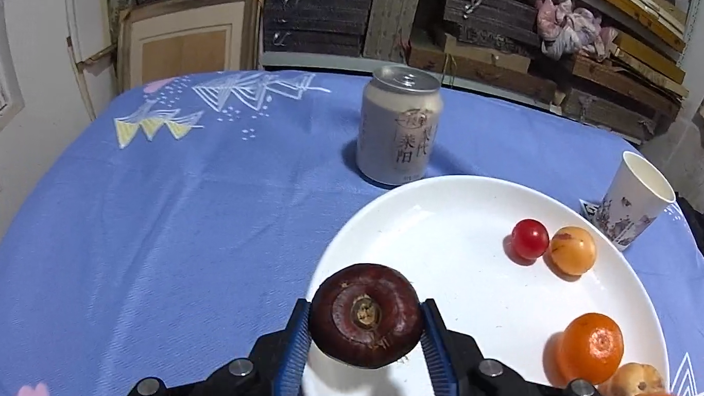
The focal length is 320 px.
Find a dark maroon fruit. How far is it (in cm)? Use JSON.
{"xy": [364, 312], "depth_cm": 10.8}
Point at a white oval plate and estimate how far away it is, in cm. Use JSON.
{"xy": [442, 231], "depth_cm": 21.8}
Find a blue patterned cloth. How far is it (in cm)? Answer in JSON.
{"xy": [173, 238], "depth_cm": 20.5}
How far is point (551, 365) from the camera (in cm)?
16.2
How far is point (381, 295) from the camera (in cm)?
11.0
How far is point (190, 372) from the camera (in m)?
0.146
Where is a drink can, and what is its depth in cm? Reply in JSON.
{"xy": [401, 105], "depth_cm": 21.4}
